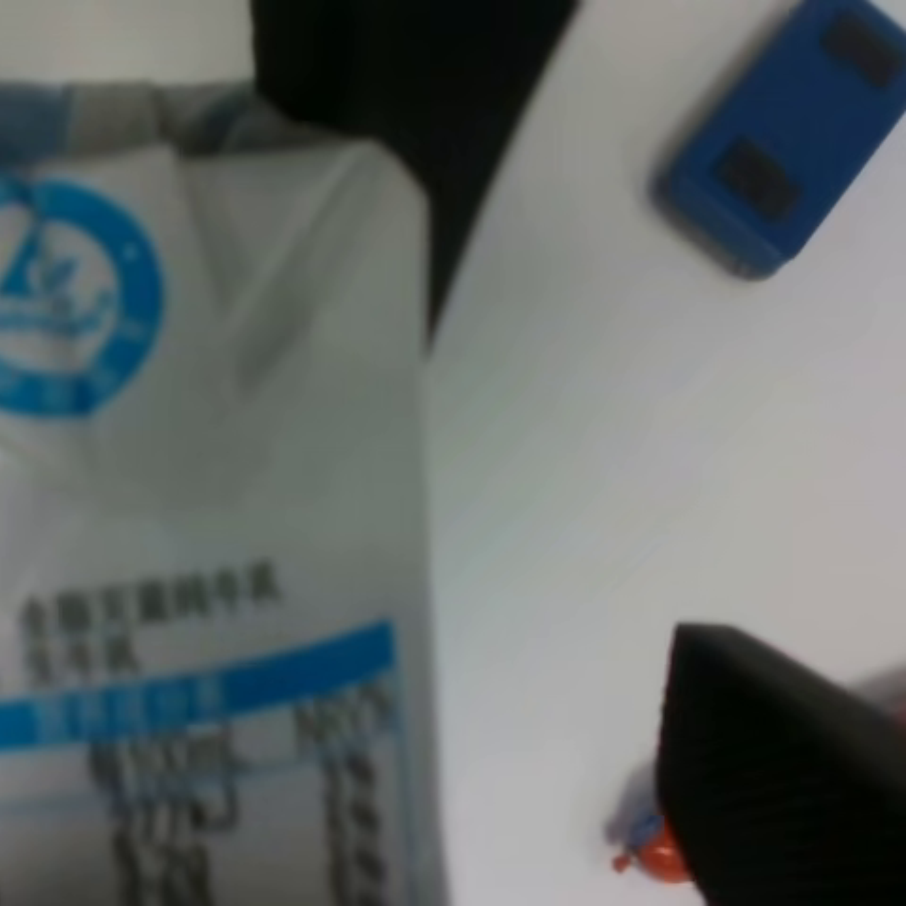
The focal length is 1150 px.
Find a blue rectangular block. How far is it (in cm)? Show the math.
Location: (793, 123)
Edges: (732, 79), (852, 180)
Size in the image = sqrt((852 - 732)^2 + (180 - 79)^2) = 157 px
Real size ≈ 4.9 cm
Distance from the camera = focal length * real size / size in the image = 1150 * 4.9 / 157 = 35.9 cm
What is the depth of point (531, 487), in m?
0.38
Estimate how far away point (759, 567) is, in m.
0.39
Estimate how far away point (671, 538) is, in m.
0.38
